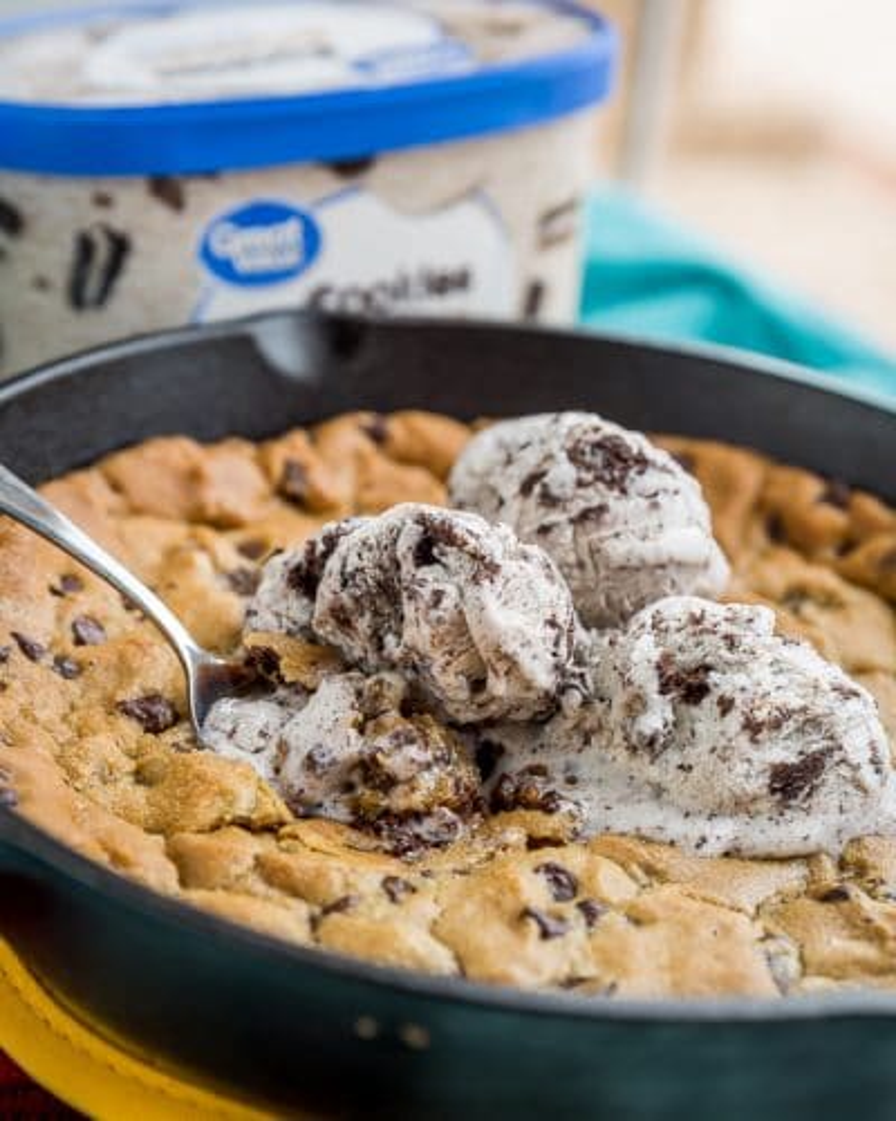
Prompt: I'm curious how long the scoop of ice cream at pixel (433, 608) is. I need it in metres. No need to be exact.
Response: 0.06 m

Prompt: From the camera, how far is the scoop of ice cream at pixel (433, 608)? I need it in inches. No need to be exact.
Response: 18 in

